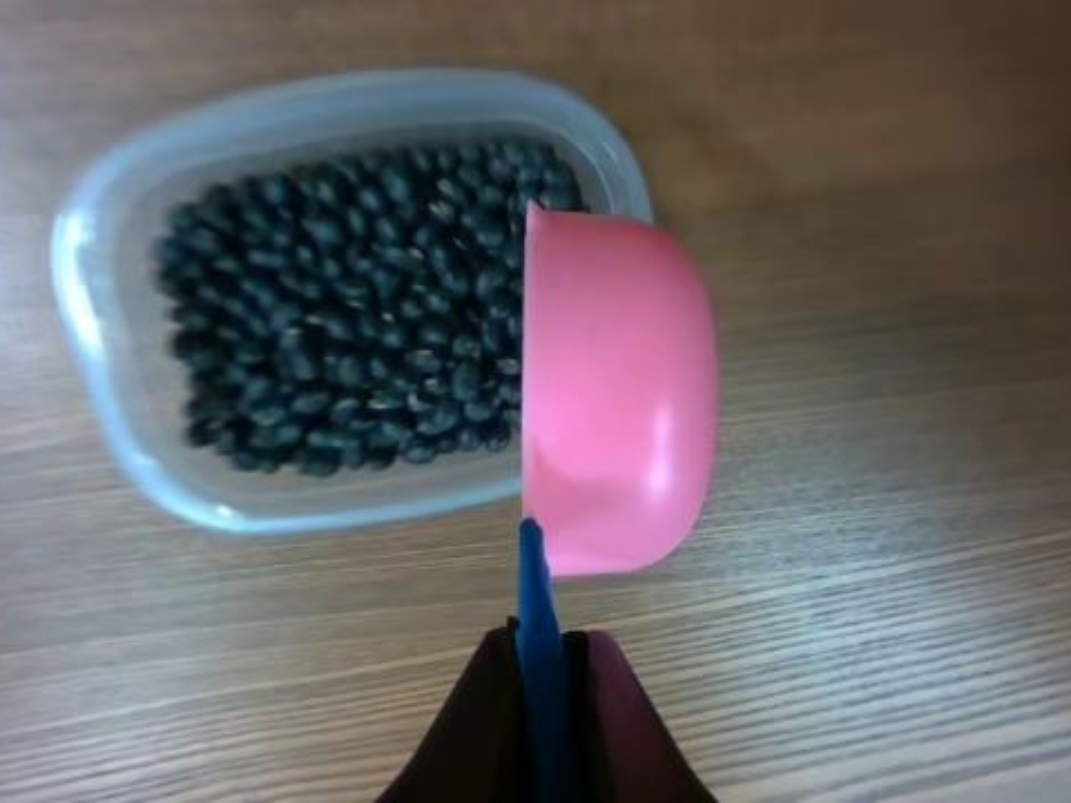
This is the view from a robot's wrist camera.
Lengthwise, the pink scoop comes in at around fifty-nine millimetres.
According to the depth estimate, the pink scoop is one hundred eight millimetres from the camera.
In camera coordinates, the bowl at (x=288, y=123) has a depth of one hundred eighty-two millimetres.
